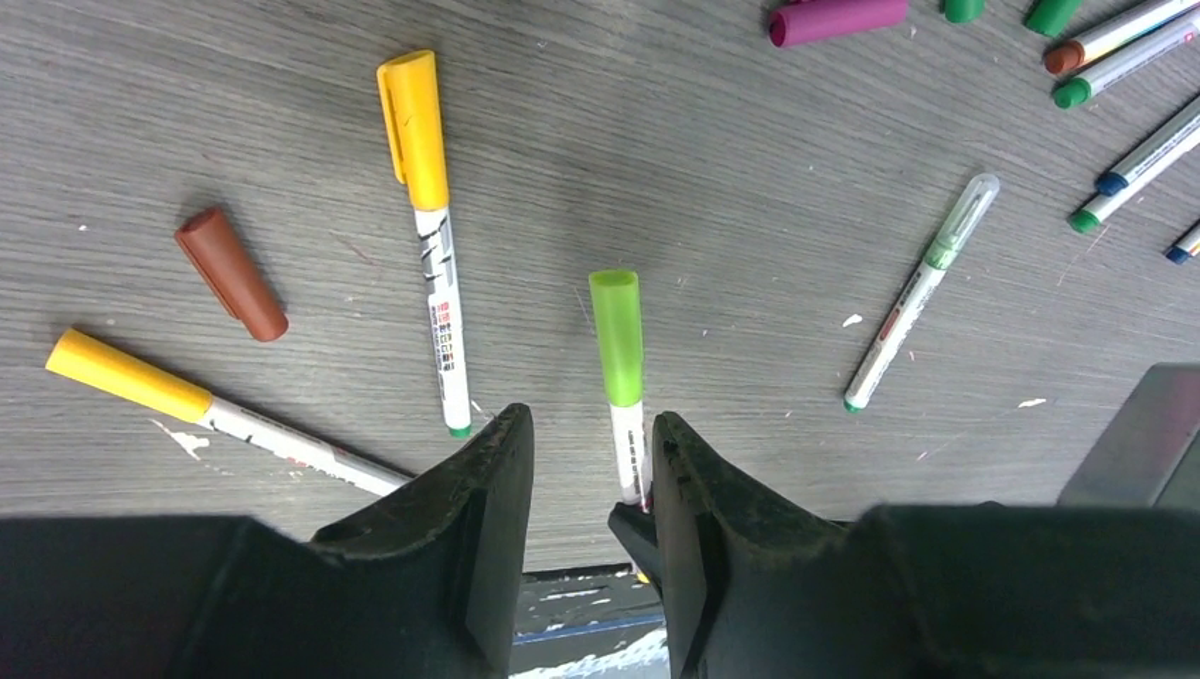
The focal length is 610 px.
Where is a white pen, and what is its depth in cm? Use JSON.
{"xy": [964, 218], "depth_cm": 26.4}
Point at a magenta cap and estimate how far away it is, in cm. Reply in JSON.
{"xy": [793, 31], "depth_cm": 17.8}
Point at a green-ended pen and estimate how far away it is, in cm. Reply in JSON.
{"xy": [614, 283], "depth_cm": 14.9}
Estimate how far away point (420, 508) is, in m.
0.08
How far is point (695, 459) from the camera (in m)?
0.10
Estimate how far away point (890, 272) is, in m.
0.28
